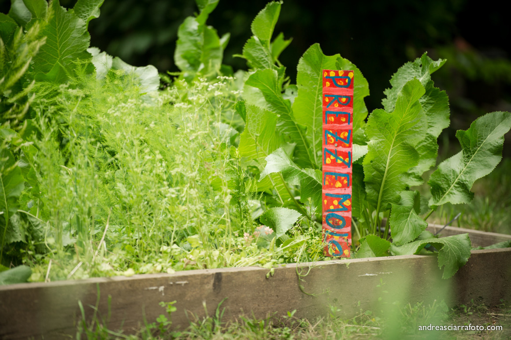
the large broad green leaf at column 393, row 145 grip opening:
0.12 m
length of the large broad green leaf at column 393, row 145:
0.30 m
